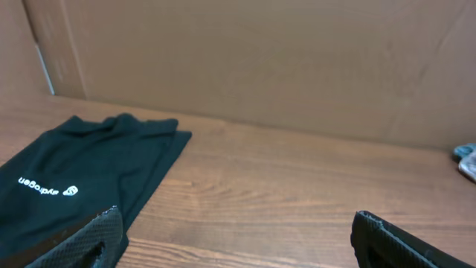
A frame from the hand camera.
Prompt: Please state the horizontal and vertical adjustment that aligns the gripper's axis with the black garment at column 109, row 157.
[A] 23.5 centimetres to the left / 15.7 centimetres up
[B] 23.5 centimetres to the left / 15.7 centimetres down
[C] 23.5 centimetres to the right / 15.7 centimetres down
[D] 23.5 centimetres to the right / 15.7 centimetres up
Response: B

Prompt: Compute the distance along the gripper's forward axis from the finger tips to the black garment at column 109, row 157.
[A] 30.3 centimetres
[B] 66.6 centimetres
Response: A

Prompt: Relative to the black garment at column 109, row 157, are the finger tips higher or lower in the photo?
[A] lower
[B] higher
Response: A

